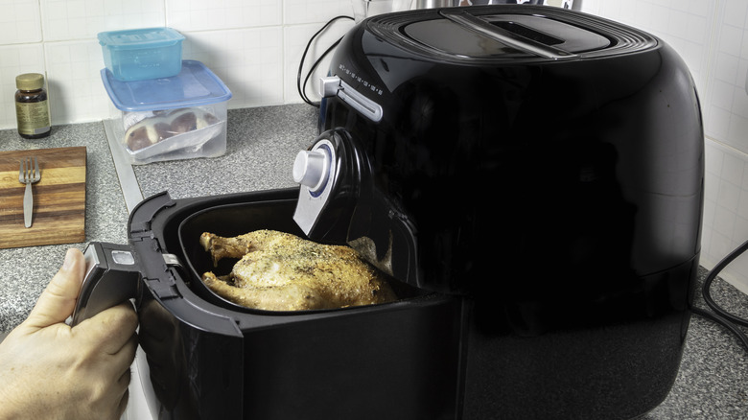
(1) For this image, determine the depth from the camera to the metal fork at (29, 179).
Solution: 146.3 cm or so.
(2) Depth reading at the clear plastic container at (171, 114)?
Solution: 155.1 cm or so.
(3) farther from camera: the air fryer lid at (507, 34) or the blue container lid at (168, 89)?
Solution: The blue container lid is deeper.
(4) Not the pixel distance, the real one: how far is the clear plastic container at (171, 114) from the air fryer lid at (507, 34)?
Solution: Looks like 64.0 cm.
